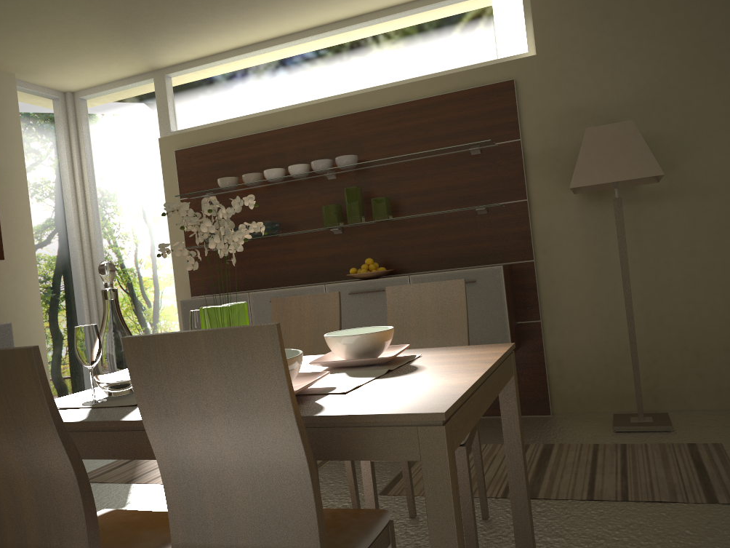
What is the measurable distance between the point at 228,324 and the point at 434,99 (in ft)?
9.84

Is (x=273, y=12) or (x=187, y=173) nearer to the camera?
(x=273, y=12)

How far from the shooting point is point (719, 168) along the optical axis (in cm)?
392

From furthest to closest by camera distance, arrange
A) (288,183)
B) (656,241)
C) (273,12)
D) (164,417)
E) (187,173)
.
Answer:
1. (187,173)
2. (288,183)
3. (273,12)
4. (656,241)
5. (164,417)

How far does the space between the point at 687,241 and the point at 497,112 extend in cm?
146

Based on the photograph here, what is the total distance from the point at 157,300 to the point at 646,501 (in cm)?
424

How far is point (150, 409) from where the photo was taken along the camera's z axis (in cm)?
135

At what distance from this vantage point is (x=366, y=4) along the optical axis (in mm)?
4633

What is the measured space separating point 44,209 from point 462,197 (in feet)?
11.7

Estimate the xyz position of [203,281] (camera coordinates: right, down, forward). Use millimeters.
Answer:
(-1311, 59, 5248)

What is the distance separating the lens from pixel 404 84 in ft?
15.1

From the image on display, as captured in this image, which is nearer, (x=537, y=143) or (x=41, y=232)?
(x=537, y=143)

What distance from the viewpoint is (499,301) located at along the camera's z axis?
13.3 feet

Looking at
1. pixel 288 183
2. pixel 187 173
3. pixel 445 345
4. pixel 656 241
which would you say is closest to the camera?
pixel 445 345

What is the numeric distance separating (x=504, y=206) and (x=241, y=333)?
11.1 feet

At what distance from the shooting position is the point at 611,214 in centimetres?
415

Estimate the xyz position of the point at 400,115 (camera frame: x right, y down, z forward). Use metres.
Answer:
(0.25, -1.13, 4.59)

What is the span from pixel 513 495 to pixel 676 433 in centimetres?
187

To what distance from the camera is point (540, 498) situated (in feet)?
9.44

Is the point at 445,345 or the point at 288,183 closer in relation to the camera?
the point at 445,345

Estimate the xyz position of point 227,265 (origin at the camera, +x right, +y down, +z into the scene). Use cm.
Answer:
(-110, -6, 516)

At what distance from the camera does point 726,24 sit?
387cm

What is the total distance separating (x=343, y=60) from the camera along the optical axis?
4.89 m
